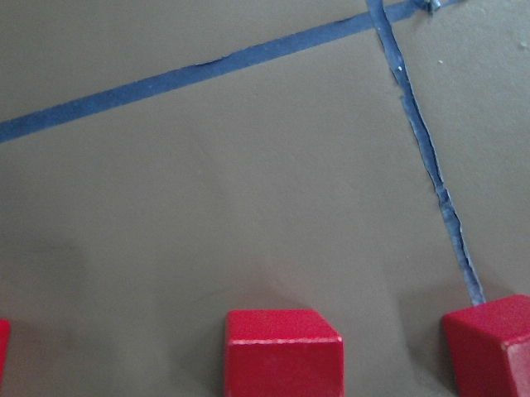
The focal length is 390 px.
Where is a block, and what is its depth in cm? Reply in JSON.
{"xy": [286, 353], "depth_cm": 15.7}
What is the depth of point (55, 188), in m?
0.200
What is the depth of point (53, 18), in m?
0.204
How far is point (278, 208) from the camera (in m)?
0.212
